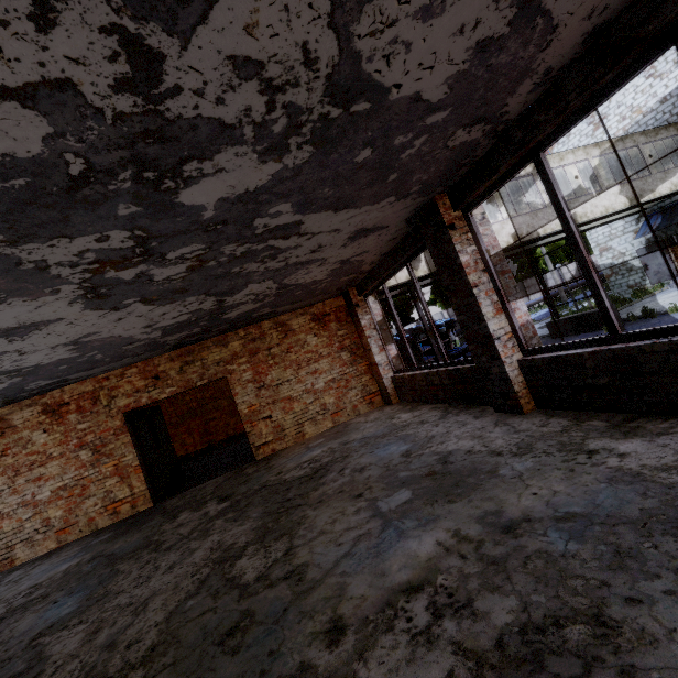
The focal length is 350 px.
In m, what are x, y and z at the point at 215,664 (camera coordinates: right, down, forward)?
(-0.81, 2.12, 2.30)

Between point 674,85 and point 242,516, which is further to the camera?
point 674,85

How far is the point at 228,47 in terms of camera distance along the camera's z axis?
5.69ft

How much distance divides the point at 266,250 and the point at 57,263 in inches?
85.9

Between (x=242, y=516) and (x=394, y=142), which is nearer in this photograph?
(x=394, y=142)

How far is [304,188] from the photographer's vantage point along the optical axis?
3.36m

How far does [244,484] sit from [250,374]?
115 inches

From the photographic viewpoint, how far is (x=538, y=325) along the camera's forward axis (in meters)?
25.2

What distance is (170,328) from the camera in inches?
253

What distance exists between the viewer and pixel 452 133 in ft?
11.2

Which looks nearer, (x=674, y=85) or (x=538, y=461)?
(x=538, y=461)

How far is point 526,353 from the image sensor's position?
475cm

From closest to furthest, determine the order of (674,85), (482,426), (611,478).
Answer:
(611,478) → (482,426) → (674,85)

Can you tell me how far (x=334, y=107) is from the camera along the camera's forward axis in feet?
7.98

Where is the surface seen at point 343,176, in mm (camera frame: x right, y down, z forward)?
(45, -1583, 3417)

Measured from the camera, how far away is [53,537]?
24.2 feet

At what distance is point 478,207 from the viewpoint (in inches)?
198

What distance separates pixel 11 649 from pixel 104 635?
1.37 metres

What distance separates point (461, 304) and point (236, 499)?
4.81 m

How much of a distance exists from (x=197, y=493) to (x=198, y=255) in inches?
222

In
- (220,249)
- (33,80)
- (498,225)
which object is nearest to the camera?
(33,80)

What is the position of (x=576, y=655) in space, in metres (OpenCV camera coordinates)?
(1.02, 1.37, 1.55)

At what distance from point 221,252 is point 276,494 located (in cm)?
361
